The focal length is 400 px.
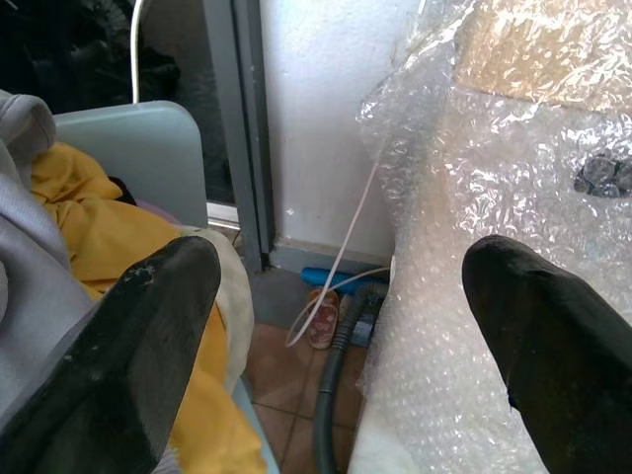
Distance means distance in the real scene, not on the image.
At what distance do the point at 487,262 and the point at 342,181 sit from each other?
805 millimetres

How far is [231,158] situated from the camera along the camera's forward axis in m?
0.861

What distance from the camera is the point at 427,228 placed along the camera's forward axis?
0.231 meters

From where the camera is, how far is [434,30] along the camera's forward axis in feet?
0.586

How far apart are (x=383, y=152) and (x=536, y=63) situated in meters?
0.094

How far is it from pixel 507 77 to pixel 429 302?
14.0 cm

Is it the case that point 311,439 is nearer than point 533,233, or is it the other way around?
point 533,233

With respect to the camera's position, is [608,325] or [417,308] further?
[417,308]

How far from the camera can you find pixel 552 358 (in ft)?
0.225

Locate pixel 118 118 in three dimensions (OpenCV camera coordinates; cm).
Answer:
(-20.5, -11.9, 41.0)

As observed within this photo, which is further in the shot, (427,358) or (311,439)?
(311,439)

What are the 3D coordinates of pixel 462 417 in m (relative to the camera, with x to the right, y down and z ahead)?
(0.095, 0.121, 0.268)

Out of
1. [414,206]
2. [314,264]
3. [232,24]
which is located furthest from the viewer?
[314,264]

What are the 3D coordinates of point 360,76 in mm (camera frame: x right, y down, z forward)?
(76, -290, 736)

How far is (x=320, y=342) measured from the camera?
938 millimetres

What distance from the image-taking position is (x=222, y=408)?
0.235 m

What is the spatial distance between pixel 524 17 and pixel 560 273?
121mm

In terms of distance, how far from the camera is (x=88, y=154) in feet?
1.336

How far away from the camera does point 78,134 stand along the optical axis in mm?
396

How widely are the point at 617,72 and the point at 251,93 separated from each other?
0.686 meters

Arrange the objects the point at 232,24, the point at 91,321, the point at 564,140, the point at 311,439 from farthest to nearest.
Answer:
the point at 311,439 > the point at 232,24 > the point at 564,140 > the point at 91,321

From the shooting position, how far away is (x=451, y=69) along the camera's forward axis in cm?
17.8

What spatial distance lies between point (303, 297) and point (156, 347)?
962 millimetres
